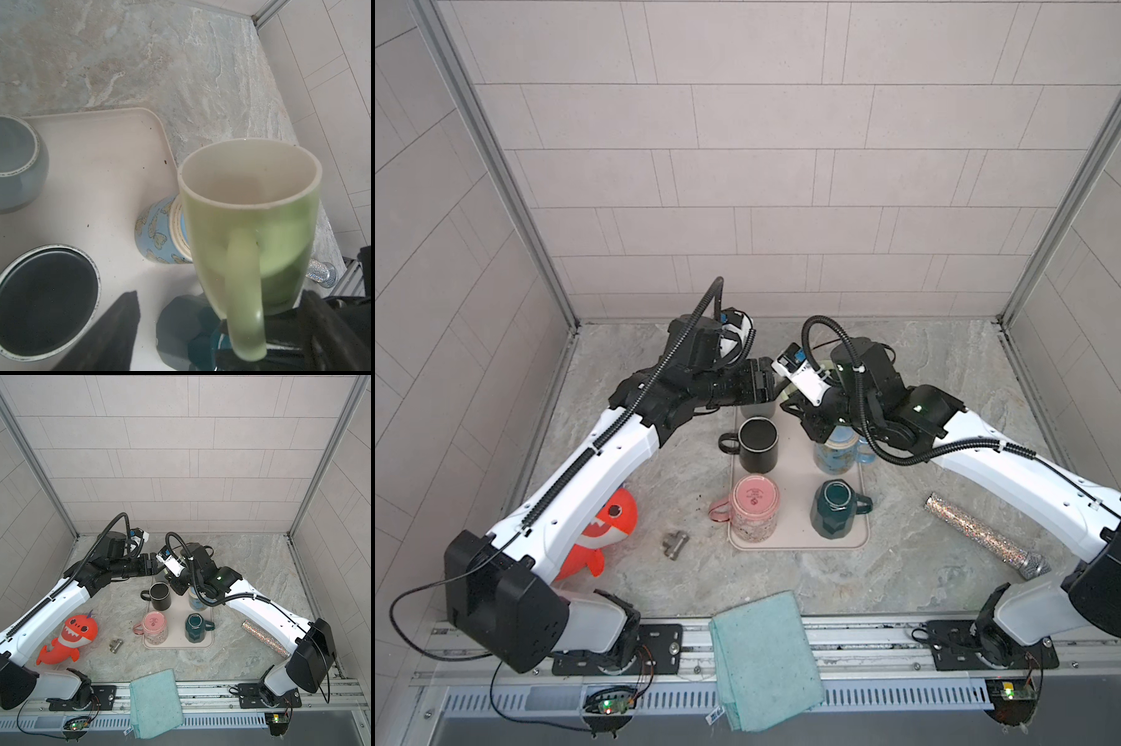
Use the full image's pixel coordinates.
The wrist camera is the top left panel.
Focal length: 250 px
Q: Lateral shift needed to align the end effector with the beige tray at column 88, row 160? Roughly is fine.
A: left 18 cm
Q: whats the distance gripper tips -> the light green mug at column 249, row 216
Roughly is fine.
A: 4 cm
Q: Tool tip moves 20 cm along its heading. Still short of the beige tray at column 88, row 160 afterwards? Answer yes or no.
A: yes
